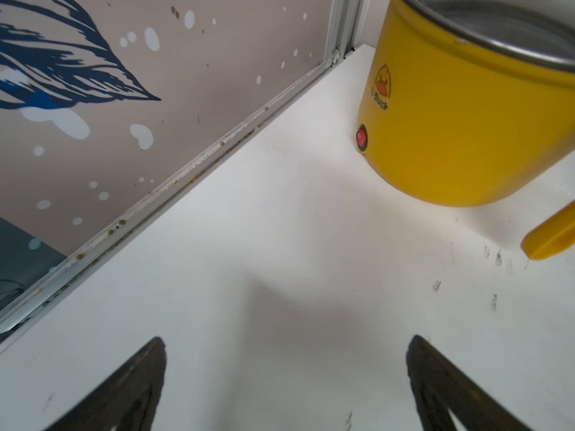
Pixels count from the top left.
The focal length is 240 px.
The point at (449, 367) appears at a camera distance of 7.7 cm.
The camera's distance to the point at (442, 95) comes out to 14.3 cm.
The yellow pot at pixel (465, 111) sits 14.0 cm from the camera.
